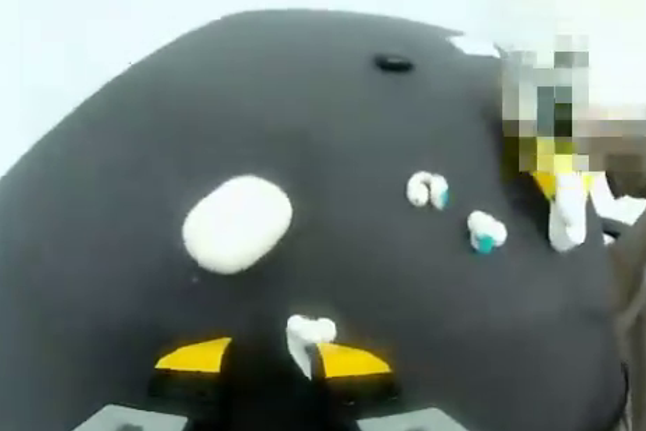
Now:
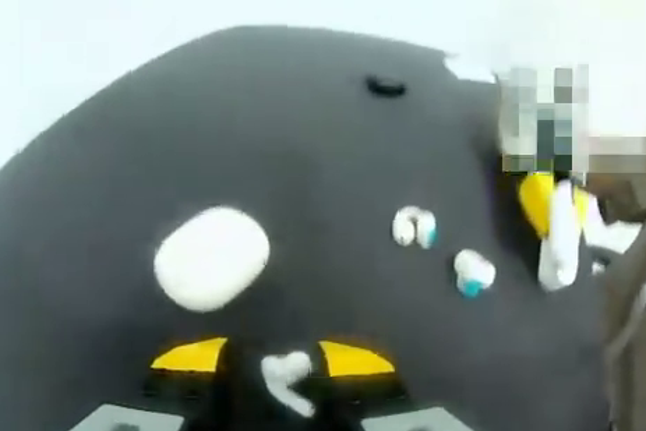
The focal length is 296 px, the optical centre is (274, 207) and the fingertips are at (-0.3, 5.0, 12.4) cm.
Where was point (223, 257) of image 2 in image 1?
[247, 221]
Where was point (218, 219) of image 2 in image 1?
[241, 186]
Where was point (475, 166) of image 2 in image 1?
[482, 135]
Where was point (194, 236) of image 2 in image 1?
[219, 204]
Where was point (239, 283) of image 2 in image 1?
[263, 245]
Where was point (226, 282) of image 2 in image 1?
[251, 244]
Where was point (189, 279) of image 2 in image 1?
[215, 243]
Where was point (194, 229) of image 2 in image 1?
[219, 197]
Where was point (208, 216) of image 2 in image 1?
[232, 184]
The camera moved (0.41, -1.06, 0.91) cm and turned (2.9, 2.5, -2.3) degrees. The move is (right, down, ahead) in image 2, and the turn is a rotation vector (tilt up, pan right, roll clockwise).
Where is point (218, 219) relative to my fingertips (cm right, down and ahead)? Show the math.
Match in image 1: (241, 186)
Lens distortion: small
With the camera's turn undone = (241, 186) rotated by (-2.9, -2.5, 2.3) degrees = (229, 199)
Disparity in y = 199 − 219 = -20 px
Pixels from centre = 199 − 207 = -8 px
Depth = (focal length × move down − pixels from centre × move ahead) / disparity = (296 × (-1.06) − (-8) × 0.91) / (-20) = (-313.76 − (-7.28)) / (-20) = -306.48 / (-20) = 15.3 cm
Right of the camera = (x − centre x) × depth / focal length = (218 − 274) × 15.3 / 296 = -2.9 cm
Down from the camera = (y − centre y) × depth / focal length = (219 − 207) × 15.3 / 296 = 0.6 cm
From the fingertips = (right, down, depth) − fingertips = (-2.9, 0.6, 15.3) − (-0.3, 5.0, 12.4) = (-2.6, -4.4, 2.9) cm
Between the fingers? no
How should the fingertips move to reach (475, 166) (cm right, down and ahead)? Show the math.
Match in image 1: (482, 135)
Lens distortion: too large to triangulate
Depth ≈ 22.0 cm
Right of the camera ≈ 18.0 cm
Down from the camera ≈ -3.7 cm
From the fingertips = (right, down, depth) − fingertips = (18.0, -3.7, 22.0) − (-0.3, 5.0, 12.4) = (18.3, -8.7, 9.6) cm
Between the fingers? no
